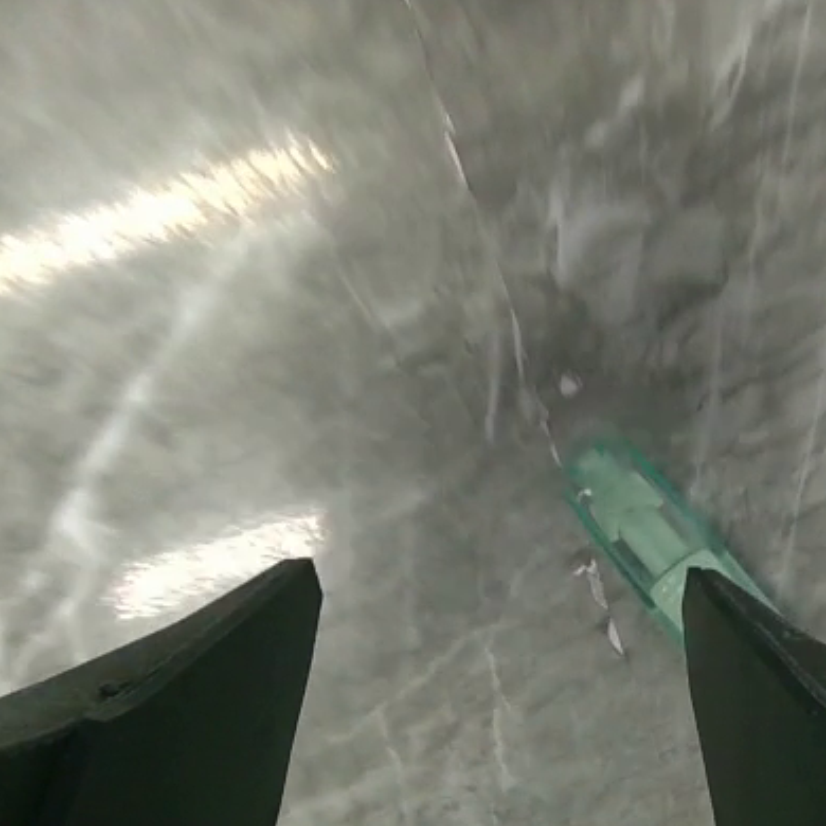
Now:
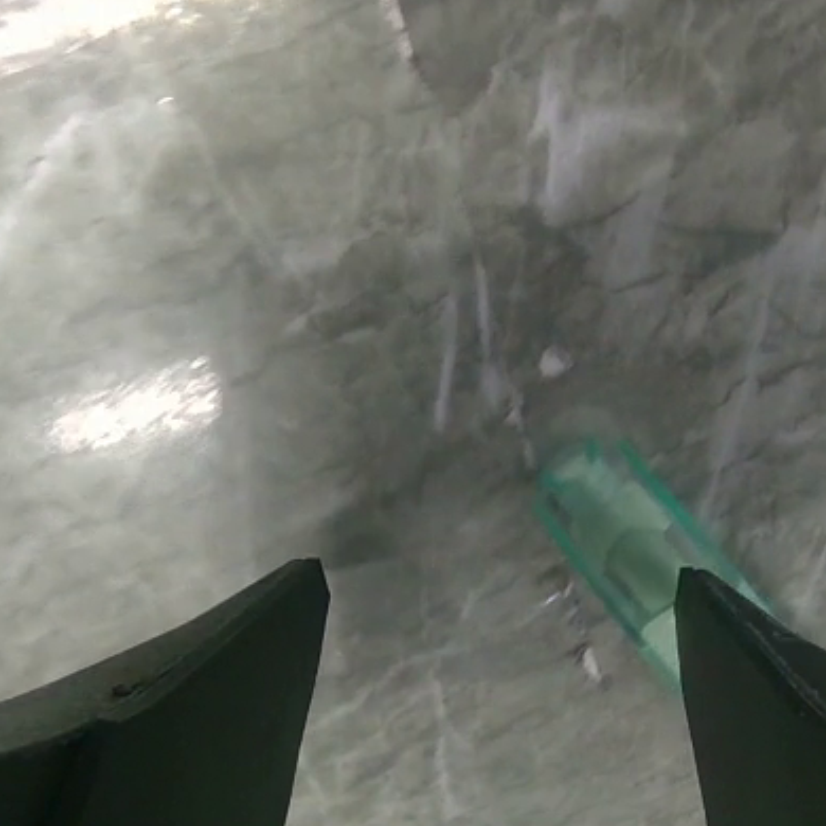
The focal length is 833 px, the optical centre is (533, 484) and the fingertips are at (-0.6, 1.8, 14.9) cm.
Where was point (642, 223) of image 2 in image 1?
[625, 282]
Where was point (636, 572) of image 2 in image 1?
[643, 543]
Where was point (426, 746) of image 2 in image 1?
[484, 717]
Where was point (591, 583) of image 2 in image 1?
[610, 558]
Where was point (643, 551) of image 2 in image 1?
[647, 525]
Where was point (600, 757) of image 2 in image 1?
[628, 727]
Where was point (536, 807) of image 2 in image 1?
[578, 779]
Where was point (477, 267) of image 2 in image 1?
[512, 317]
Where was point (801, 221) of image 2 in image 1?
[737, 275]
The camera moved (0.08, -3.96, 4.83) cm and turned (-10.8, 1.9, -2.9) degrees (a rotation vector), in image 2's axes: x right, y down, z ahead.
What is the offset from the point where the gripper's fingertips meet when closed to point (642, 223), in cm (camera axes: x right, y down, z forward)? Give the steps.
Same point in image 1: (625, 282)
Lens distortion: small
Without the rotation = (625, 282) rotated by (10.8, -1.9, 2.9) degrees = (617, 111)
Parallax in y = 111 - 223 = -112 px
Pixels from centre = 111 - 484 = -373 px
Depth = (focal length · move down - pixels from centre · move ahead) / parallax = (833 · (-3.96) - (-373) · 4.83) / (-112) = (-3298.68 - (-1801.59)) / (-112) = -1497.09 / (-112) = 13.4 cm
Right of the camera = (x - centre x) · depth / focal length = (642 - 533) · 13.4 / 833 = 1.8 cm
Down from the camera = (y - centre y) · depth / focal length = (223 - 484) · 13.4 / 833 = -4.2 cm
Offset = (right, down, depth) - fingertips = (1.8, -4.2, 13.4) - (-0.6, 1.8, 14.9) = (2.4, -6.0, -1.5) cm
Would closing now pinch that exact spot? no
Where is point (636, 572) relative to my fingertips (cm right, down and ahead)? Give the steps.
Same point in image 1: (643, 543)
Lens distortion: small
Without the rotation = (643, 543) rotated by (10.8, -1.9, 2.9) degrees = (616, 390)
Parallax in y = 390 - 572 = -182 px
Pixels from centre = 390 - 484 = -94 px
Depth = (focal length · move down - pixels from centre · move ahead) / parallax = (833 · (-3.96) - (-94) · 4.83) / (-182) = (-3298.68 - (-454.02)) / (-182) = -2844.66 / (-182) = 15.6 cm
Right of the camera = (x - centre x) · depth / focal length = (636 - 533) · 15.6 / 833 = 1.9 cm
Down from the camera = (y - centre y) · depth / focal length = (572 - 484) · 15.6 / 833 = 1.6 cm
Offset = (right, down, depth) - fingertips = (1.9, 1.6, 15.6) - (-0.6, 1.8, 14.9) = (2.5, -0.2, 0.7) cm
Would closing now pinch that exact spot? maybe
